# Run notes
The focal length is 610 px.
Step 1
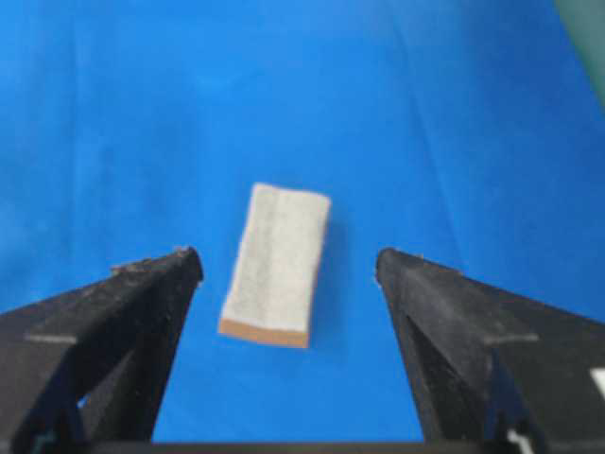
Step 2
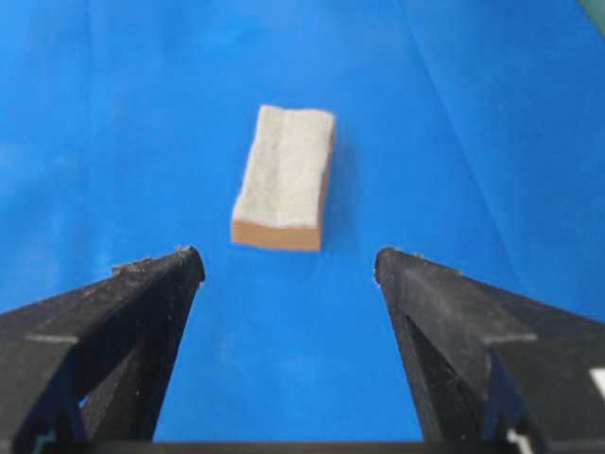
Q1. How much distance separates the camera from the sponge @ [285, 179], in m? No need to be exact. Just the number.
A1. 0.41

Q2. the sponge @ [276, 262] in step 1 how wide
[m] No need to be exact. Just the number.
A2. 0.05

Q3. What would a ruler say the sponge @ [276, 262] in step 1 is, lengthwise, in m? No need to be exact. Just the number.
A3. 0.11

